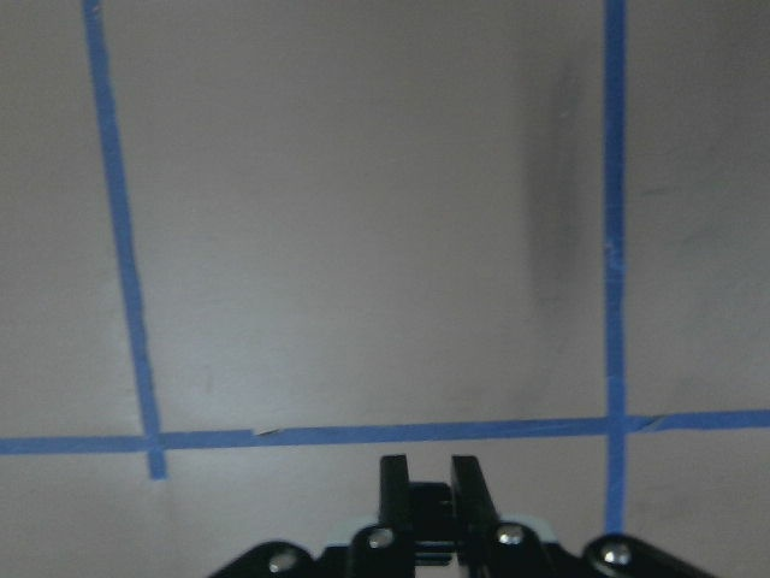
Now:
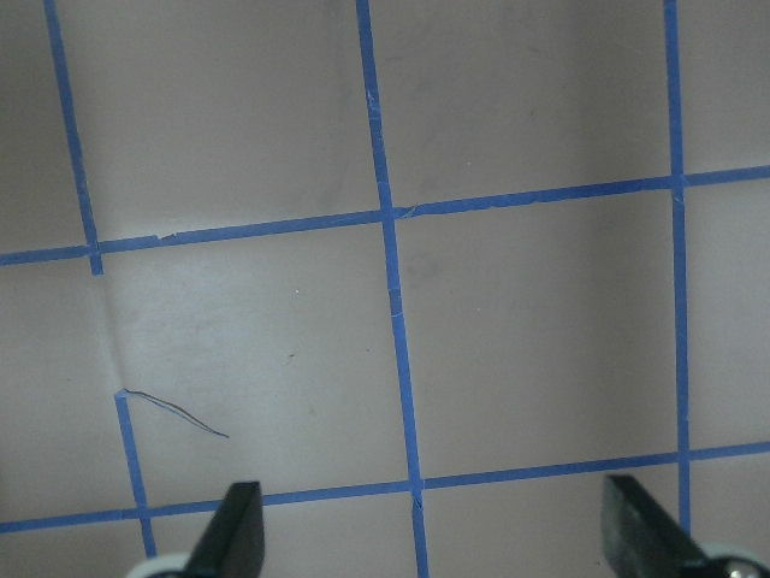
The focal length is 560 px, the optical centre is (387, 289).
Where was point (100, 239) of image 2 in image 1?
[165, 428]
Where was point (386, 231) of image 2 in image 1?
[612, 450]
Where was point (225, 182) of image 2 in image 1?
[366, 361]
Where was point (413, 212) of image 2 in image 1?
[658, 424]
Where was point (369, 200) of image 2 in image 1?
[591, 402]
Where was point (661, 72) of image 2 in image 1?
out of view
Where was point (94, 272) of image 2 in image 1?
[153, 476]
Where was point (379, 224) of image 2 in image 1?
[602, 438]
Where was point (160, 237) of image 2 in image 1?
[257, 434]
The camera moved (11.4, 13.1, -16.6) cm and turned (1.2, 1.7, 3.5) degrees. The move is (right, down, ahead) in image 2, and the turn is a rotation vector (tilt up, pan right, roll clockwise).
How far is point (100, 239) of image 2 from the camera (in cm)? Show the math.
Match in image 1: (165, 428)
Lens distortion: small
Without the rotation = (165, 428) rotated by (-1.2, -1.7, -3.5) degrees = (154, 456)
Shift in y = 456 − 239 = 217 px
Pixels from centre = 456 − 289 = 167 px
Depth = (focal length × move down − pixels from centre × move ahead) / shift = (560 × 13.1 − 167 × (-16.6)) / 217 = (7336 − (-2772.2)) / 217 = 10108.2 / 217 = 46.6 cm
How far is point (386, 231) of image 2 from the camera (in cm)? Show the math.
Match in image 1: (612, 450)
Lens distortion: small
Without the rotation = (612, 450) rotated by (-1.2, -1.7, -3.5) degrees = (604, 447)
Shift in x = 604 − 386 = 218 px
Pixels from centre = 604 − 387 = 217 px
Depth = (focal length × move right − pixels from centre × move ahead) / shift = (560 × 11.4 − 217 × (-16.6)) / 218 = (6384 − (-3602.2)) / 218 = 9986.2 / 218 = 45.8 cm
